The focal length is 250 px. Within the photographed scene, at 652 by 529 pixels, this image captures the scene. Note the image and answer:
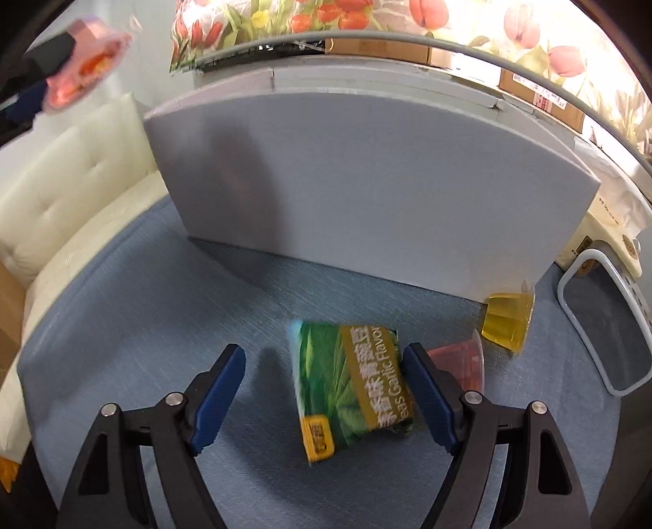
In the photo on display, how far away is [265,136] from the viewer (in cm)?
11.1

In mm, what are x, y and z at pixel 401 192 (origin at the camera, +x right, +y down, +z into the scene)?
(39, -44, 114)

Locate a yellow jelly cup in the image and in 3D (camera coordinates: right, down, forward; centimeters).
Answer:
[507, 322], at (11.1, 2.5, 11.8)

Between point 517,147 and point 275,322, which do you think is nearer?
point 517,147

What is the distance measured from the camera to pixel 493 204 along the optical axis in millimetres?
98

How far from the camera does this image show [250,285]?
17.2 centimetres

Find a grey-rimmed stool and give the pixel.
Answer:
[603,326]

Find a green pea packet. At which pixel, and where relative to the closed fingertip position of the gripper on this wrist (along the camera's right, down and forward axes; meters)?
(351, 383), offset (0.011, 0.006, -0.031)

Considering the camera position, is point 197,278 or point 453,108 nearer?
point 453,108

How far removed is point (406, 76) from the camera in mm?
197

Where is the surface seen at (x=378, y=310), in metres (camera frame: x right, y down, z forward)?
(0.036, 0.019, 0.157)

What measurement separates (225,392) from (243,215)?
11.8 cm

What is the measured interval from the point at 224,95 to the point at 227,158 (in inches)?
5.16

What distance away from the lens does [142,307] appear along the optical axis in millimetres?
161

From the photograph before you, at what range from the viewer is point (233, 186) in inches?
5.69

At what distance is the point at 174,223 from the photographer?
0.726 feet

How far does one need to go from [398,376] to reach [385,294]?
69mm

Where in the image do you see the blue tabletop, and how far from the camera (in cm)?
[143,326], 15.2 cm

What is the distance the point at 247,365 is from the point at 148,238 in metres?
0.18

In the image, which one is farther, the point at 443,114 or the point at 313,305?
the point at 313,305

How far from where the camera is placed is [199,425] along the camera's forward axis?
0.205ft
